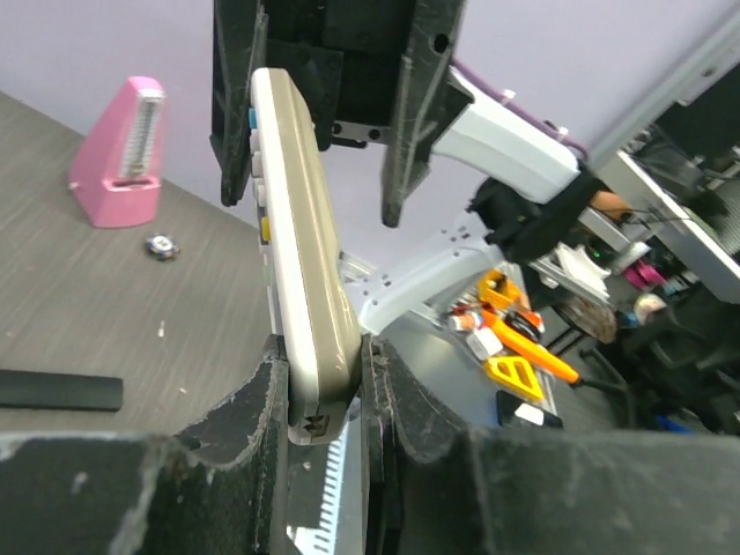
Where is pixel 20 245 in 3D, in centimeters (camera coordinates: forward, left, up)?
(58.5, 42.8, 3.9)

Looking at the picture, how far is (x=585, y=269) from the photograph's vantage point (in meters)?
1.516

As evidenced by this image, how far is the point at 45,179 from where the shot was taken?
67.1 cm

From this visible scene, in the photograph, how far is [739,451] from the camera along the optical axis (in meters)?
0.036

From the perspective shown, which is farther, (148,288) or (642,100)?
(642,100)

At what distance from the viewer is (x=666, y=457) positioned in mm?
34

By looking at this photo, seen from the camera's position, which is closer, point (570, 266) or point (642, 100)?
point (642, 100)

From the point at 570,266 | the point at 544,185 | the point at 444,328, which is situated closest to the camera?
the point at 544,185

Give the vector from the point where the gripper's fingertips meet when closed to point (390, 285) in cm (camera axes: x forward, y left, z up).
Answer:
(43.9, -3.4, 1.0)

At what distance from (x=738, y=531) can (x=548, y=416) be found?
3.356 feet

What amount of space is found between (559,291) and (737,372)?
1.774 m

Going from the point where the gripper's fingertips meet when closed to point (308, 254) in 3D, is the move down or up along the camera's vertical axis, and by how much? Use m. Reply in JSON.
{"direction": "up", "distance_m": 0.025}

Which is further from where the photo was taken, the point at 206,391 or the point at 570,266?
the point at 570,266

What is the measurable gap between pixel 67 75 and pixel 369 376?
868 mm

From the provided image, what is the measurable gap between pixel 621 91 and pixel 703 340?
98.72 inches

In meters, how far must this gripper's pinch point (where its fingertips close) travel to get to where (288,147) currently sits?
0.063

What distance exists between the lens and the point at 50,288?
57.3cm

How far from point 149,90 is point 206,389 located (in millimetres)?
375

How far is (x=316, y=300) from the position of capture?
126 millimetres

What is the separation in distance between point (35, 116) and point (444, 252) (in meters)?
0.659

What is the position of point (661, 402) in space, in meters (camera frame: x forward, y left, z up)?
(3.145, -1.795, -0.773)

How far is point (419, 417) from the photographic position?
8.2cm

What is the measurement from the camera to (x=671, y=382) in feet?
9.332

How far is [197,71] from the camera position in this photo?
2.426ft

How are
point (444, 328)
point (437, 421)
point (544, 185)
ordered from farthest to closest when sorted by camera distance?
point (444, 328) → point (544, 185) → point (437, 421)

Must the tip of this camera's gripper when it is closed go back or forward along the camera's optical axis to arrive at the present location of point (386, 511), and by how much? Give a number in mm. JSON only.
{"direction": "back", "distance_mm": 93}

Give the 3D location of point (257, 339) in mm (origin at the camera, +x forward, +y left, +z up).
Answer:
(706, 161, -88)
